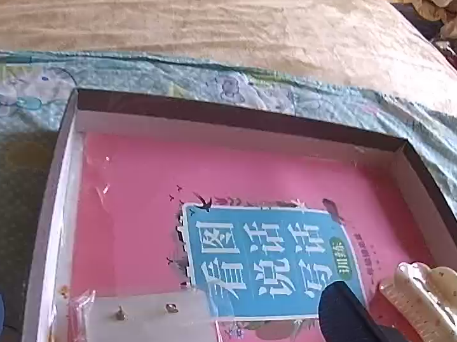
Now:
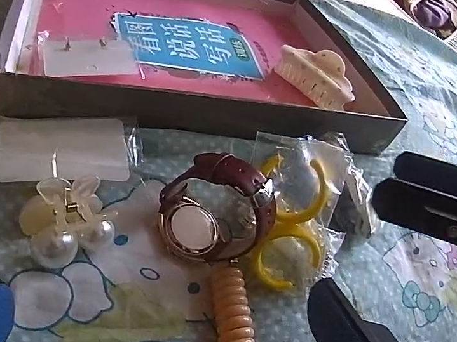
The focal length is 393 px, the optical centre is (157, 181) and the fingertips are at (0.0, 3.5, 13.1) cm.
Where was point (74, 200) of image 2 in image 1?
out of view
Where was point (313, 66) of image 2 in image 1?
[429, 297]
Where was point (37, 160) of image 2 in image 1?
out of view
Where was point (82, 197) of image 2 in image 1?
out of view
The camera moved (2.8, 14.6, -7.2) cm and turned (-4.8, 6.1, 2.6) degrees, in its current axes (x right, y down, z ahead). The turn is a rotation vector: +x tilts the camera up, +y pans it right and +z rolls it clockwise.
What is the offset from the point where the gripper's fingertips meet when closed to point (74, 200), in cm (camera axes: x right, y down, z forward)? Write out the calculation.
In image 1: out of view, so can't triangulate
Depth by eye: about 18.2 cm
Right of the camera = (x - centre x) * depth / focal length = (74 - 157) * 18.2 / 393 = -3.8 cm
Down from the camera = (y - centre y) * depth / focal length = (200 - 181) * 18.2 / 393 = 0.9 cm
From the fingertips = (right, down, depth) - fingertips = (-3.8, 0.9, 18.2) - (0.0, 3.5, 13.1) = (-3.8, -2.6, 5.1) cm
Between the fingers? no
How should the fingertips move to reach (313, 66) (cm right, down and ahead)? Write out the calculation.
In image 1: (429, 297)
Lens distortion: too large to triangulate
Depth by eye: about 29.8 cm
Right of the camera: about 12.9 cm
Down from the camera: about -9.5 cm
From the fingertips = (right, down, depth) - fingertips = (12.9, -9.5, 29.8) - (0.0, 3.5, 13.1) = (12.9, -13.0, 16.7) cm
Between the fingers? no
